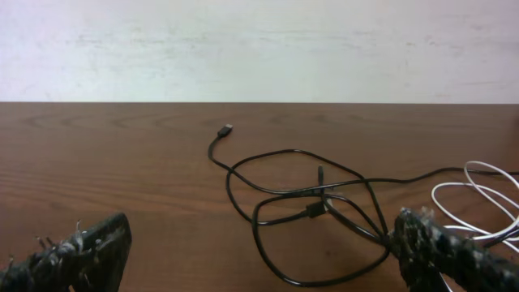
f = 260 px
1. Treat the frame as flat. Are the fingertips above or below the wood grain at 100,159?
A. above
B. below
B
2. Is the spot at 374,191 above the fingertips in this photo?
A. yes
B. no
A
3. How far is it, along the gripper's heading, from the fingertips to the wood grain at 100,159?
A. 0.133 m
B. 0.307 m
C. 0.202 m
B
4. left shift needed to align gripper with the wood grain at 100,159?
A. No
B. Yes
B
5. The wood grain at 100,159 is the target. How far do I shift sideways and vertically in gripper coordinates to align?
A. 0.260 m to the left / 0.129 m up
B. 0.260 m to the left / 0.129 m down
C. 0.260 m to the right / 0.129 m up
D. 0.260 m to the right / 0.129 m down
B
